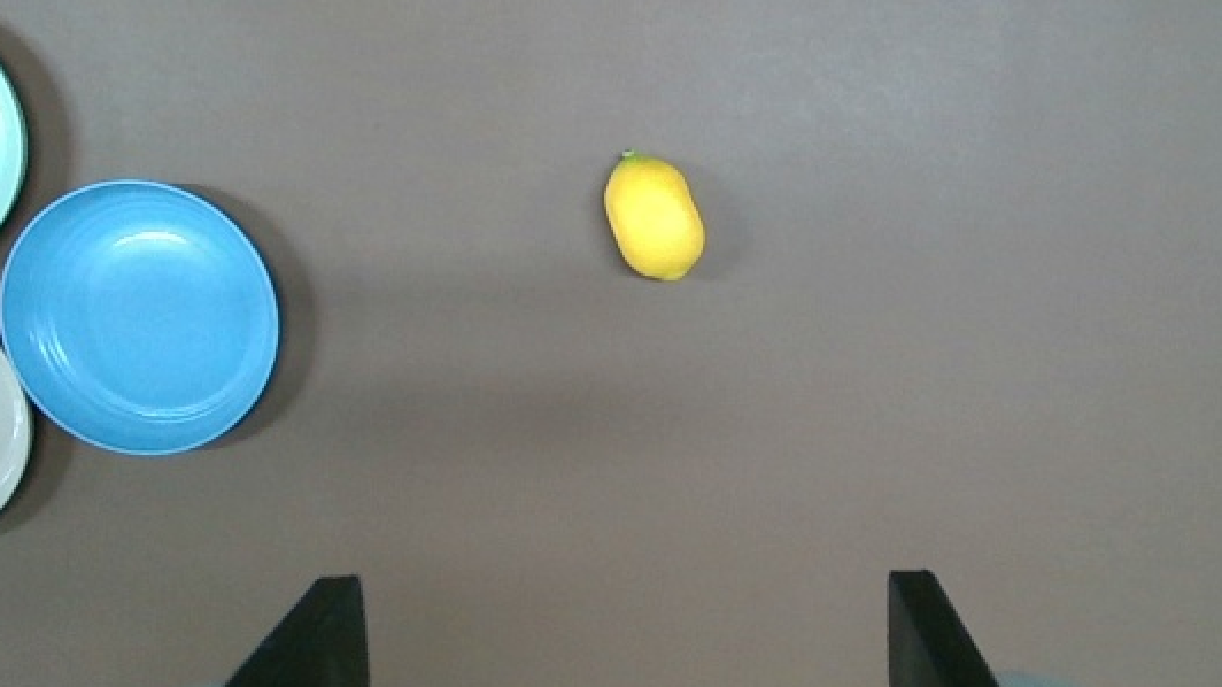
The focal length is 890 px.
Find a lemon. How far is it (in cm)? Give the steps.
Position in the image: (653, 217)
Edge pixels: (627, 150), (678, 278)
Apparent size = √((678 - 627)² + (278 - 150)²) = 138 px
Real size ≈ 9.3 cm
Distance from the camera = focal length × real size / apparent size = 890 × 9.3 / 138 = 60.0 cm
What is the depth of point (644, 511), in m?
0.66
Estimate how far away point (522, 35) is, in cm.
62.0
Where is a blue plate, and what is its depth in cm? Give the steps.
Position in the image: (138, 309)
Edge pixels: (1, 318), (276, 318)
Apparent size = 276 - 1 = 275 px
Real size ≈ 18.8 cm
Distance from the camera = focal length × real size / apparent size = 890 × 18.8 / 275 = 60.8 cm
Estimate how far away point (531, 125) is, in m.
0.63
